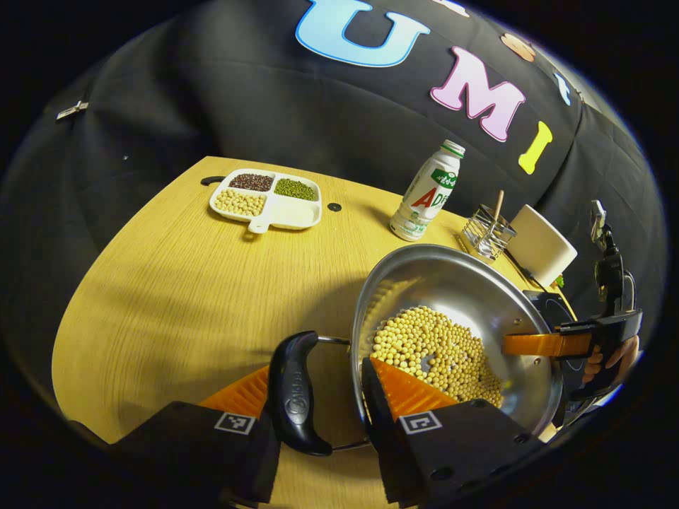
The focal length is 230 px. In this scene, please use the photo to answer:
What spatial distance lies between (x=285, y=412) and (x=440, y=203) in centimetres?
36.5

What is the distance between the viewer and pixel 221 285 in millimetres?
189

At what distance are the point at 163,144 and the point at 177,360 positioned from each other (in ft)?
1.757

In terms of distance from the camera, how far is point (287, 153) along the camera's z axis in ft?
1.603

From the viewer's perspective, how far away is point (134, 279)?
5.80 inches

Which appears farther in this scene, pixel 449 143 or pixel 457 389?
pixel 449 143

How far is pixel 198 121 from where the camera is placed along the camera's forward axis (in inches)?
13.63

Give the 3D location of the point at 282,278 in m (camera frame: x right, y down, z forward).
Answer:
(-0.058, 0.027, 0.224)

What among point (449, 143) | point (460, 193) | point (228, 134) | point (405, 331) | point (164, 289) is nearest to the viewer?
point (164, 289)

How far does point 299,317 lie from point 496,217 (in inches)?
19.25

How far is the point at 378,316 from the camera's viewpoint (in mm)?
206

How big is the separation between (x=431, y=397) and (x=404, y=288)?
0.150 meters

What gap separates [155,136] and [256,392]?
1.977 ft

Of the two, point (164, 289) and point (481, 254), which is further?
point (481, 254)

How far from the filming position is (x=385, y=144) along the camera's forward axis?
0.534 metres

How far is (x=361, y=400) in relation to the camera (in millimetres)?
89

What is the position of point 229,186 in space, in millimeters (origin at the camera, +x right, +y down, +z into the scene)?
(-162, -116, 296)

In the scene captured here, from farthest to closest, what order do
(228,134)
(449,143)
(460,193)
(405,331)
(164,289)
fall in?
(460,193)
(228,134)
(449,143)
(405,331)
(164,289)

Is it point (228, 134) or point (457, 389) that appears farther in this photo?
point (228, 134)

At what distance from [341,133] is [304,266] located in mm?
433

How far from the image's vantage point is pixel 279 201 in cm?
30.4

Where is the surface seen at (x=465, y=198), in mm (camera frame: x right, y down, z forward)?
(453, -229, 702)

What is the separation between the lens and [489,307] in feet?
0.811
